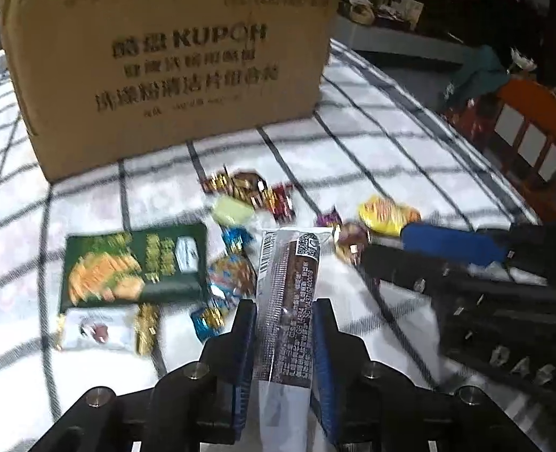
(1) By what amount is the spot at (359, 269) deeper than the spot at (110, 346)? No need to be exact.
Solution: 2 inches
(2) By what amount is the spot at (346, 97) deeper than the spot at (38, 19)? No need to be exact.
Solution: 9 inches
(3) By what amount is the spot at (40, 231) deeper than the spot at (460, 339)? No need to be exact.
Solution: 4 inches
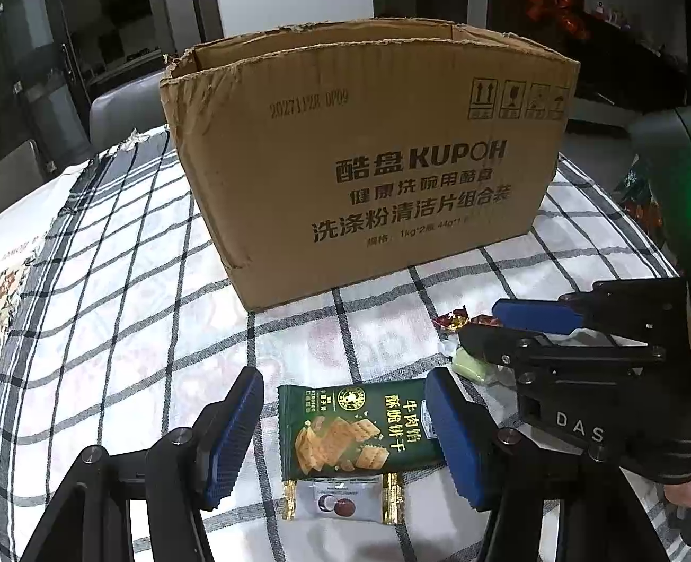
(4) By what amount is the spot at (616, 277) deeper than the spot at (282, 488)? No need to be exact.
Solution: 3 inches
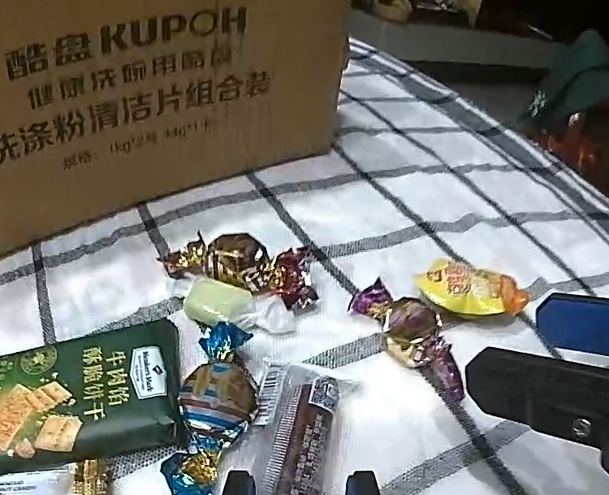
(5) By what amount is the spot at (151, 180) deeper than the spot at (28, 30)? No need to be exact.
Solution: 3 inches
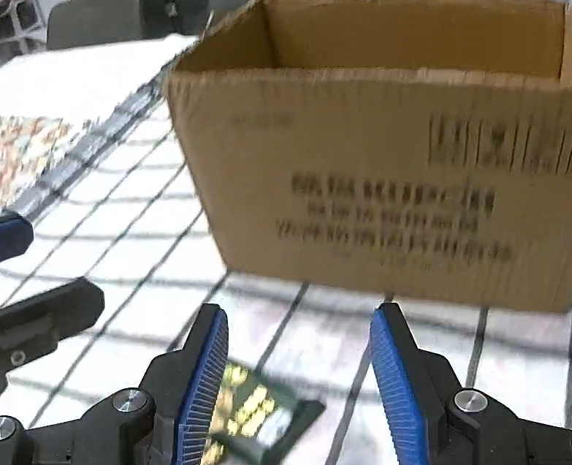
(6) By what amount is the spot at (174, 305) deeper than the spot at (6, 352)? No need to be exact.
Solution: 8 inches
